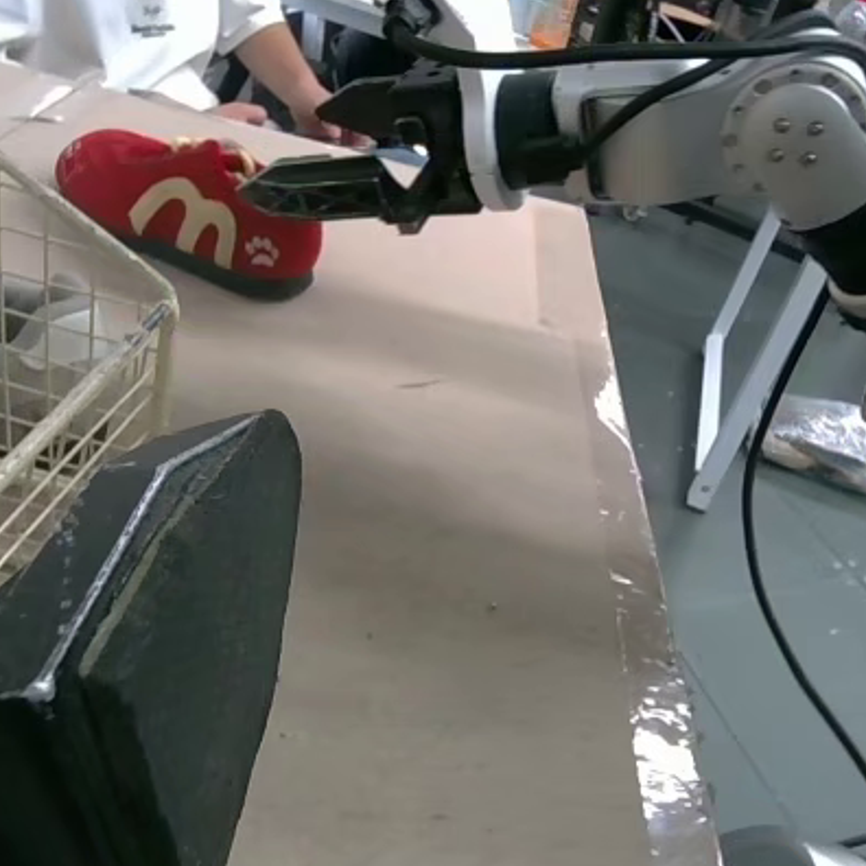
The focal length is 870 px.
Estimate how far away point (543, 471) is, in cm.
37.5
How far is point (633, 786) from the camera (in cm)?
25.3
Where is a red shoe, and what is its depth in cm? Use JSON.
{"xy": [165, 197], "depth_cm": 42.5}
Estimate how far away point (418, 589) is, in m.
0.300
